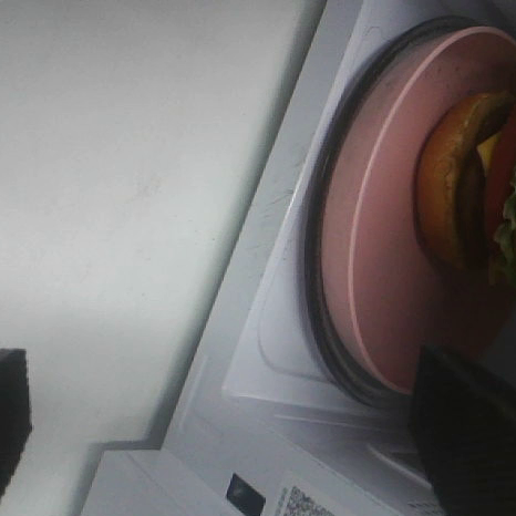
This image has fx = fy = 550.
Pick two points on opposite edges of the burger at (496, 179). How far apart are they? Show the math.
True size ≈ 10.6 cm
Edges: (496, 92), (496, 282)
Size in pixels = 282 - 92 = 190 px
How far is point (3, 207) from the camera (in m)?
0.24
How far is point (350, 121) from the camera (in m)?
0.27
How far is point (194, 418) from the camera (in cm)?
24.9
